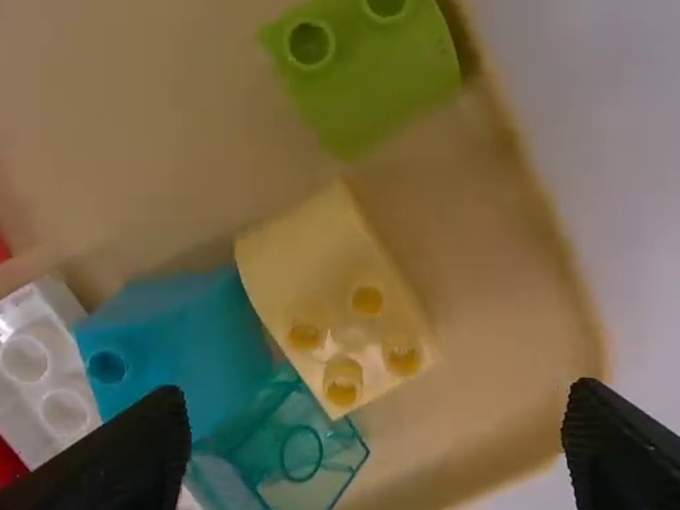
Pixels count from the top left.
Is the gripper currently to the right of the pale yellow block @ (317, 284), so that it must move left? yep
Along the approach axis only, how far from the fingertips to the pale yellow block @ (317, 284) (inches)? 1.3
